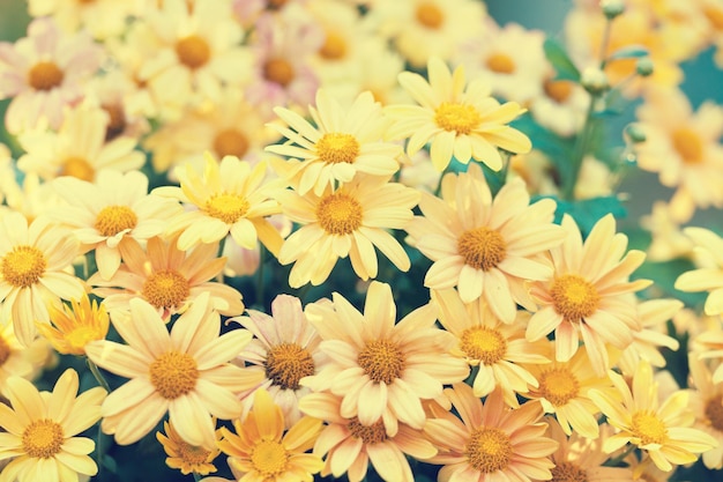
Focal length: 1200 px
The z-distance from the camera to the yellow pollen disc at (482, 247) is 412 millimetres.
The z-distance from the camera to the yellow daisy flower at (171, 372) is 373 millimetres.
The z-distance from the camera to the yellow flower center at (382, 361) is 383 millimetres.
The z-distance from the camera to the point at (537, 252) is 408 millimetres.
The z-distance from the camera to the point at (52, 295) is 403 millimetres.
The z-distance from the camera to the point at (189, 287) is 406 millimetres.
